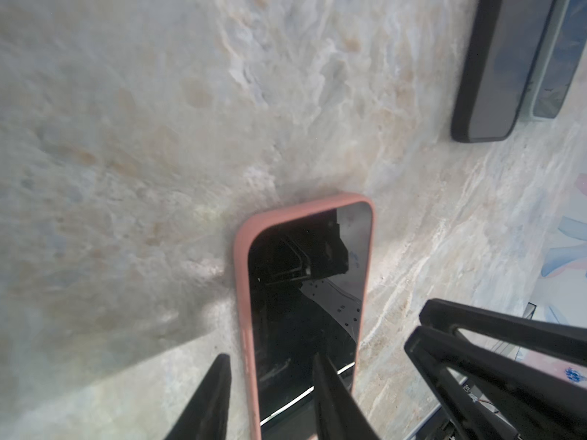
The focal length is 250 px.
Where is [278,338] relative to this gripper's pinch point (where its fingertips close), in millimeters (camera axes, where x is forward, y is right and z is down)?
(23, 2, 0)

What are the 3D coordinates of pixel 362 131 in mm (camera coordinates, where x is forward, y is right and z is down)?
(124, 33, -40)

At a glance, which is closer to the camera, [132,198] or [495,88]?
[132,198]

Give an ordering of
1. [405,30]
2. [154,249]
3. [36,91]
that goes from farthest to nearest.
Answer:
[405,30] → [154,249] → [36,91]

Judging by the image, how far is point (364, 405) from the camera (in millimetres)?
216

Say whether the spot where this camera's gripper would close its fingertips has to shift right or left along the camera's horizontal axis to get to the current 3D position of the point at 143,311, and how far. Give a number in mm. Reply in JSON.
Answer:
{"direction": "left", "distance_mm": 45}

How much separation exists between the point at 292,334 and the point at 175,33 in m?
0.12

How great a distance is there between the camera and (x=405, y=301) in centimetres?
20.4

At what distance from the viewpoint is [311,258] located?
0.375 feet

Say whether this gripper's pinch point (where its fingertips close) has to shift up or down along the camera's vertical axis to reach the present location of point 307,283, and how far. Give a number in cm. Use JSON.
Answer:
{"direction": "up", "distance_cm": 2.4}

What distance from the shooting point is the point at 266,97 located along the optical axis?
0.09 m

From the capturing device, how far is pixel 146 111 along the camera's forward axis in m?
0.07

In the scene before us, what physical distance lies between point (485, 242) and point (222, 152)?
292 millimetres

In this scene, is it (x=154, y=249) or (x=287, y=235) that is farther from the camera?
(x=287, y=235)

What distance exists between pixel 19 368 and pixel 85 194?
0.179 ft

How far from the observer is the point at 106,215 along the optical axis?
7.0cm

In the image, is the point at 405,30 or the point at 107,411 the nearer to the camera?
the point at 107,411

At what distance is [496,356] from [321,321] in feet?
0.23

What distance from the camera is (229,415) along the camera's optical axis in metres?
0.12

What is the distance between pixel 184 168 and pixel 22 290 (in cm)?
5.6

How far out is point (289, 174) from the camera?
0.347 ft

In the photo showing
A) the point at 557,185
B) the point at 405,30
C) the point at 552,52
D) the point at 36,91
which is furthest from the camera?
the point at 557,185

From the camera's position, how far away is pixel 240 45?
0.265 feet

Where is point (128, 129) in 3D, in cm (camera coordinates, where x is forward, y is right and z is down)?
(6.8, -4.8, -2.5)

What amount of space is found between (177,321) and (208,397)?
0.114ft

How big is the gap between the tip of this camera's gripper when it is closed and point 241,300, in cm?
2.6

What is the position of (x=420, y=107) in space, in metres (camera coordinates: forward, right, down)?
(0.146, 0.070, -0.058)
